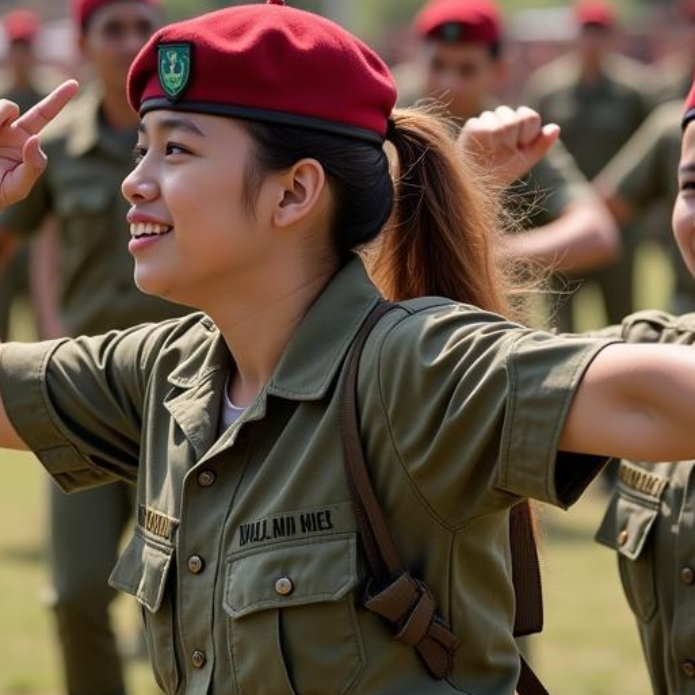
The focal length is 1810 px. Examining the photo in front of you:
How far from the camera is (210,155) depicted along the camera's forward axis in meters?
2.76

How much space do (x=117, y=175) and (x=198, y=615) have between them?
3.79m

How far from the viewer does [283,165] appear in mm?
2776

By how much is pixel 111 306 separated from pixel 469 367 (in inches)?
159

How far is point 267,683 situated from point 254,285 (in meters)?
0.62

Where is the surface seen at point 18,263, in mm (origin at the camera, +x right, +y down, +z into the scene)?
(-2412, -615, 13219)

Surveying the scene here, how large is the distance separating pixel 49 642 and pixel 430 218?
586 cm

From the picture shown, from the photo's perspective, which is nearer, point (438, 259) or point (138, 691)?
point (438, 259)

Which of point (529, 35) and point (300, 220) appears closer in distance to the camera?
point (300, 220)

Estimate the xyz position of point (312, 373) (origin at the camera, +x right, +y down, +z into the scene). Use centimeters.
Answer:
(-5, 4, 276)

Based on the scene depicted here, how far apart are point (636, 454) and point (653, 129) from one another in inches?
208

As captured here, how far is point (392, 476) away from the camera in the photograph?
2657mm

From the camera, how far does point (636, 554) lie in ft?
11.3

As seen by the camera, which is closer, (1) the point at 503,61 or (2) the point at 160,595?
(2) the point at 160,595

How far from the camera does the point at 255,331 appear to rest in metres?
2.89

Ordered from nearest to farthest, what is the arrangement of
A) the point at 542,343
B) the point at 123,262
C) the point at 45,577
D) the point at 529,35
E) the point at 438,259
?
the point at 542,343, the point at 438,259, the point at 123,262, the point at 45,577, the point at 529,35

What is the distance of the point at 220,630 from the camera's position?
109 inches

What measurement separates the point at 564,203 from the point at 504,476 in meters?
3.45

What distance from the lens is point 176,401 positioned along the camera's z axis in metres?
2.97

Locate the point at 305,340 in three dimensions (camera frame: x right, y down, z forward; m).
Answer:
(-0.07, -0.01, 2.80)

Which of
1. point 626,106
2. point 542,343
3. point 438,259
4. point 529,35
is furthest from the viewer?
point 529,35

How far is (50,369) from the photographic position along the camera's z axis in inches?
123

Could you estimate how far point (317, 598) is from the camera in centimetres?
264
